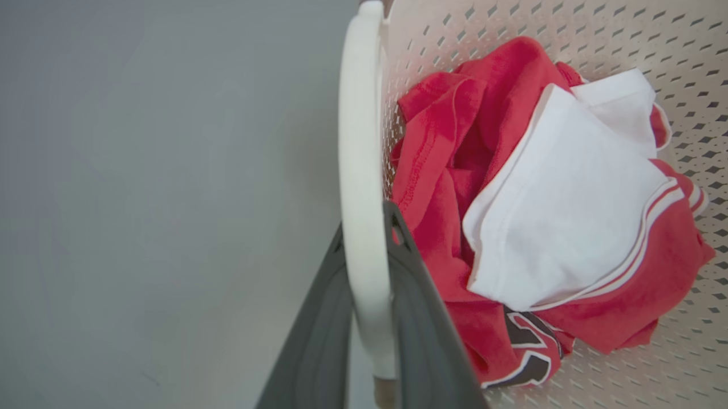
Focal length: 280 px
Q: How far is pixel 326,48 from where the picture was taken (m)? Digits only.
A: 0.201
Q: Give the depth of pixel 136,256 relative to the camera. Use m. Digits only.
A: 0.174
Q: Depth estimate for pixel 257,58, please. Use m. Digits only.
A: 0.194
